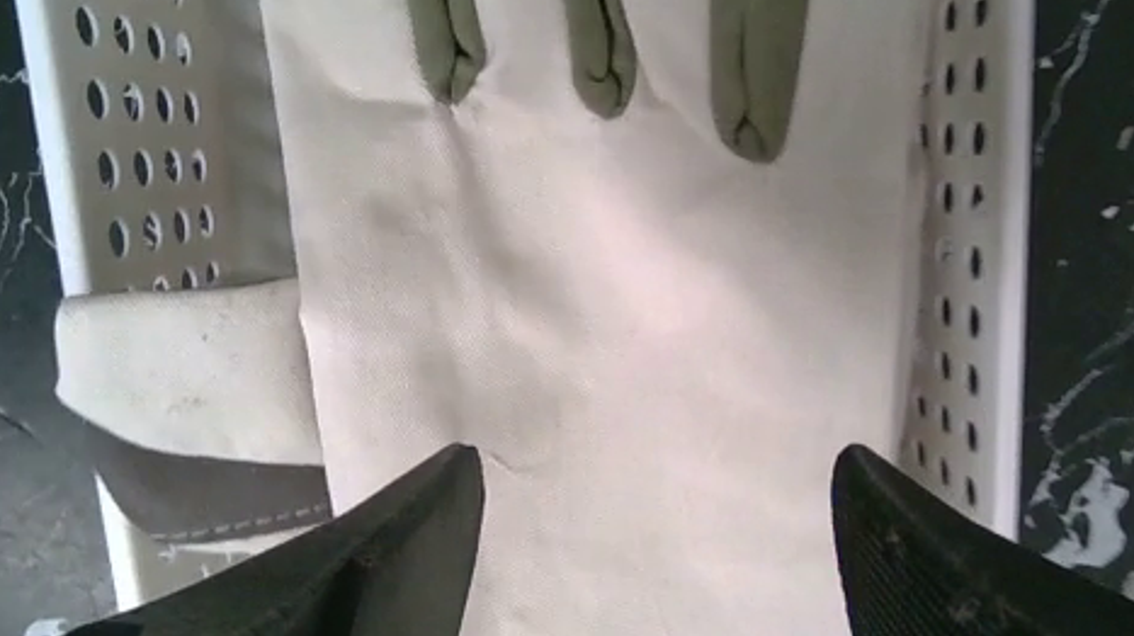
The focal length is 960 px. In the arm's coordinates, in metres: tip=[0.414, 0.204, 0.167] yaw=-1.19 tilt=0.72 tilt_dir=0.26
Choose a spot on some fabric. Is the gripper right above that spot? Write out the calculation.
Fabric: at (654, 319)
Spot straight below the gripper: (628, 375)
Gap right in the picture ≈ 0.006 m
Gap up in the picture ≈ 0.014 m
Picture right, in the arm's axes = (cos(yaw), sin(yaw)) = (cos(-1.19), sin(-1.19)) = (0.372, -0.928)
Picture up, in the arm's axes = (-sin(yaw), cos(yaw)) = (0.928, 0.372)
Move = gap right · picture right + gap up · picture up = 0.006 · (0.372, -0.928) + 0.014 · (0.928, 0.372) = (0.015, 0.000) m
New position = tip + move = (0.414, 0.204) + (0.015, 0.000) = (0.429, 0.204) m
Distance to move = √(0.015² + 0.000²) = 0.015 m
Lined up (within 0.02 m)? 0.015 < 0.02, so yes
